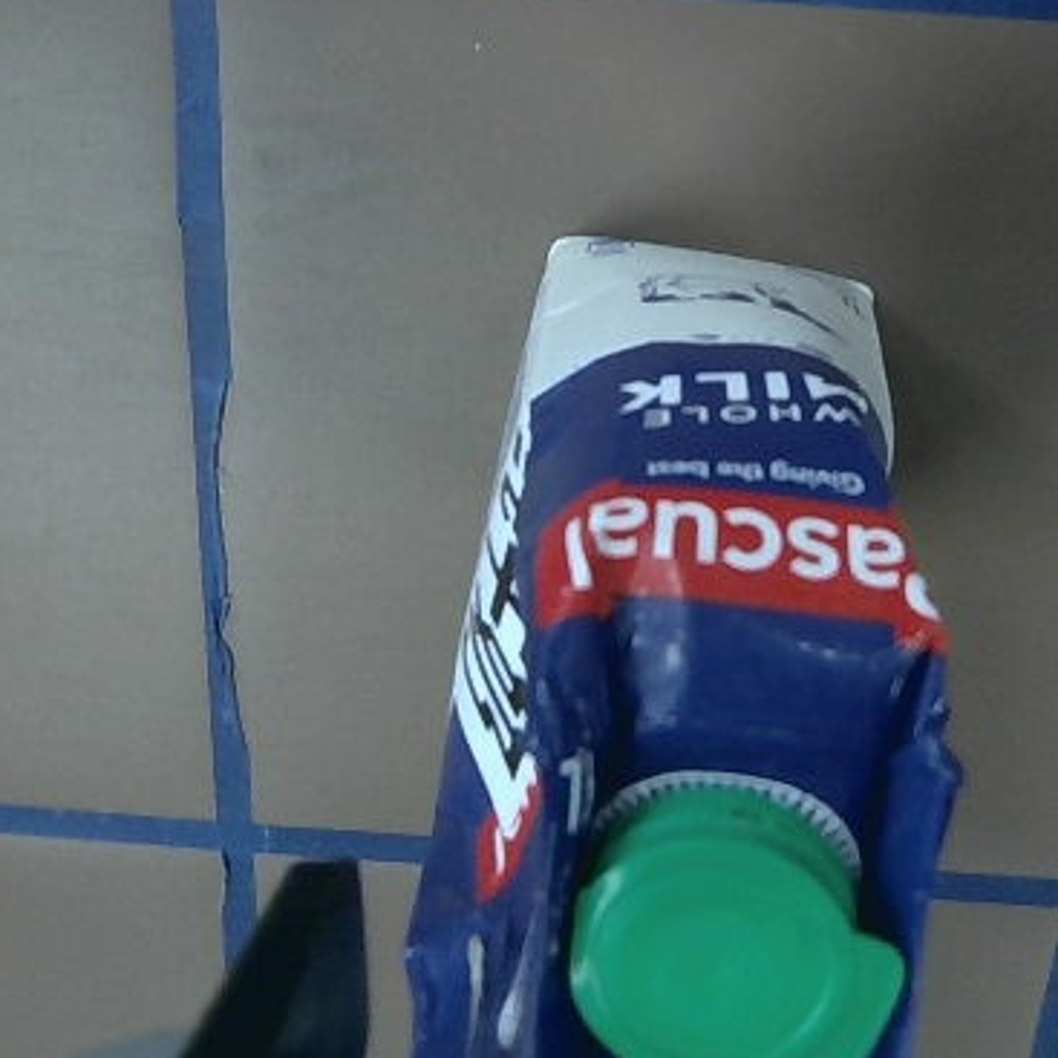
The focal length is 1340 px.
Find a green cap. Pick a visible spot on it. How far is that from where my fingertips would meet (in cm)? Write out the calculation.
Where the fingertips would meet: at (761, 880), depth ≈ 16.0 cm
Green cap: at (725, 967), depth ≈ 13.9 cm
Ahead = object depth − fingertip depth = 13.9 − 16.0 = -2.1 cm
Right of the fingertips ≈ -0.5 cm
Down from the fingertips ≈ 0.1 cm
Total distance = √(ahead² + right² + down²) = √((-2.1)² + (-0.5)² + 0.1²) = 2.2 cm
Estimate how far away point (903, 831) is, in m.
0.144
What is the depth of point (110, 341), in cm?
31.7
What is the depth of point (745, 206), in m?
0.301
